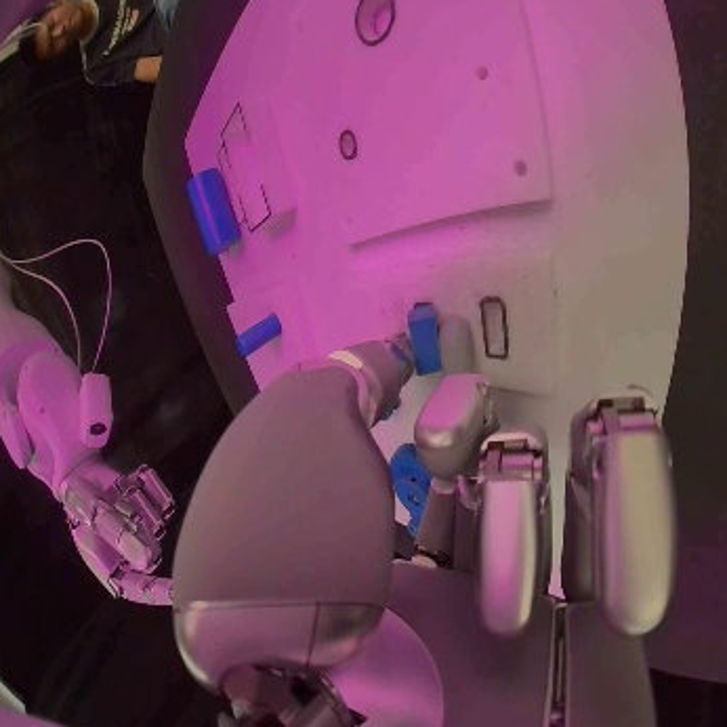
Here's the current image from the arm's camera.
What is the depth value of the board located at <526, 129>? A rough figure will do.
8 cm

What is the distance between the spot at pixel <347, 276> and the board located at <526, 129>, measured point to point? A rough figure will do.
12 cm

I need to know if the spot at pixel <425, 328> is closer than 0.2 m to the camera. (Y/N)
Y

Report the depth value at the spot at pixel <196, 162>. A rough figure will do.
26 cm

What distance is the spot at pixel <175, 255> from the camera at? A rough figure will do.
43 cm

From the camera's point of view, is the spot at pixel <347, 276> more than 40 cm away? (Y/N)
N

